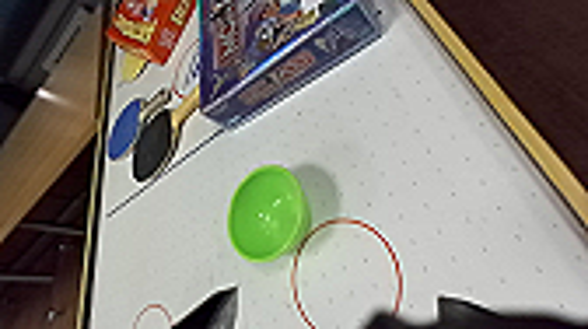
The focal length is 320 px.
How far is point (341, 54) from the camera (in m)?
0.41
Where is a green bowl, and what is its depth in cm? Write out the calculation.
Position in the image: (267, 215)
Endpoints: (238, 188), (293, 242)
Size in pixels = sqrt((293 - 238)**2 + (242 - 188)**2) = 77 px
Actual size ~ 9.6 cm
Depth = focal length * actual size / size in pixels = 320 * 9.6 / 77 = 39.9 cm
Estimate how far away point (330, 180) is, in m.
0.38
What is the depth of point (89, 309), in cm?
63.2
